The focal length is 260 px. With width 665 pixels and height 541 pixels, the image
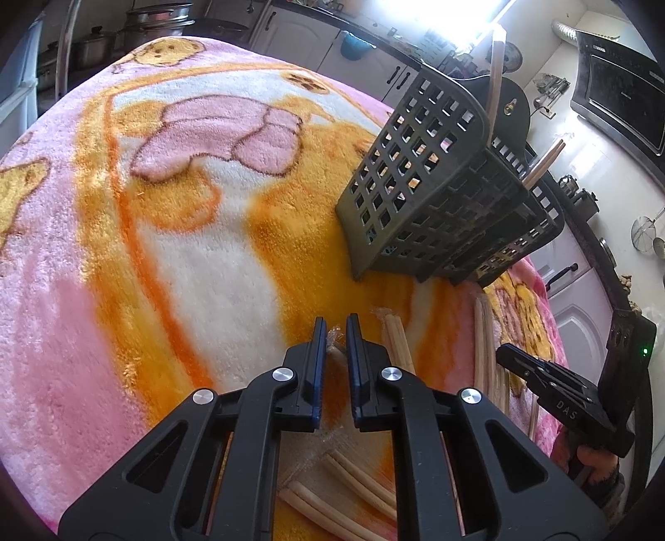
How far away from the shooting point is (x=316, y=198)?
18.6 centimetres

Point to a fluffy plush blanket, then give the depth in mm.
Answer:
(208,257), 120 mm

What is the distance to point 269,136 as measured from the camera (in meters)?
0.205

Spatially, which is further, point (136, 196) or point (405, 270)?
point (405, 270)

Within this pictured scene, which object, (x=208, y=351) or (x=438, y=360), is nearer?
(x=208, y=351)

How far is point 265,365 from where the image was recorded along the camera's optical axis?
10.6 cm

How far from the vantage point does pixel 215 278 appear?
0.116 metres

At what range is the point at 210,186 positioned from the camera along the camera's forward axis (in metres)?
0.144

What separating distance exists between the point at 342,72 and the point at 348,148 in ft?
4.174

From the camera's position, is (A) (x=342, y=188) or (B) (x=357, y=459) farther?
(A) (x=342, y=188)

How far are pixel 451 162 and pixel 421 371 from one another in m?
0.120

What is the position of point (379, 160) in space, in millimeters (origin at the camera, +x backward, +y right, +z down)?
(-148, 29, -65)

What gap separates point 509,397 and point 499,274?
0.125 m

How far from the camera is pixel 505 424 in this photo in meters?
0.048

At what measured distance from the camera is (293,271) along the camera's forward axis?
14.1 cm

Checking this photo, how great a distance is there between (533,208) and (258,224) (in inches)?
7.71

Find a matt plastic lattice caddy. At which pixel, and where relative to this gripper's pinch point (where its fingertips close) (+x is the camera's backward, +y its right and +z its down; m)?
(423, 184), offset (0.016, 0.045, -0.074)

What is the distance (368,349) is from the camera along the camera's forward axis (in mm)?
93

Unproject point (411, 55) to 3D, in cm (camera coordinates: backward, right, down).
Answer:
(-124.1, 54.0, -142.0)
